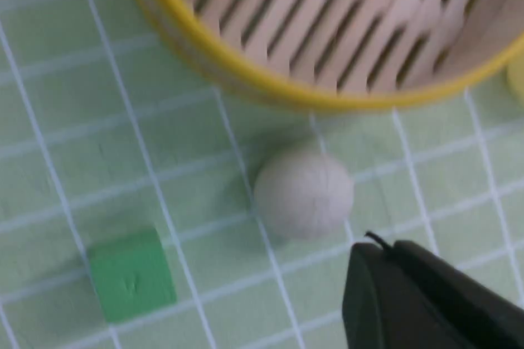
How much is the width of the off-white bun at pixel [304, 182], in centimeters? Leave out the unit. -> 5.1
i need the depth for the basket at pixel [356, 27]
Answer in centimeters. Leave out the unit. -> 25.9
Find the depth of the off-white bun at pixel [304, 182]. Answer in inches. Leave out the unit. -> 10.2
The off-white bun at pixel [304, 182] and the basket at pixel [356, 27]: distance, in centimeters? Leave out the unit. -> 8.4
